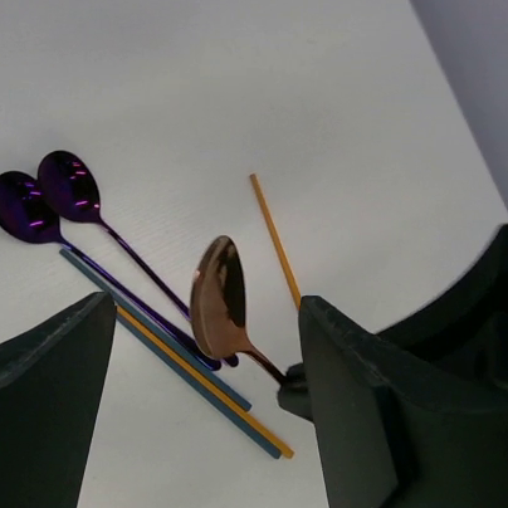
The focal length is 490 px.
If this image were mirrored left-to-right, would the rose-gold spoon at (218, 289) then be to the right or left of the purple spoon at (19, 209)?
left
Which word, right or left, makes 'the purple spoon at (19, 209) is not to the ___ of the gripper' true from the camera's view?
right
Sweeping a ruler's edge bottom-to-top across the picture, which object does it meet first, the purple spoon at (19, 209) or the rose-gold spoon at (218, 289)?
the rose-gold spoon
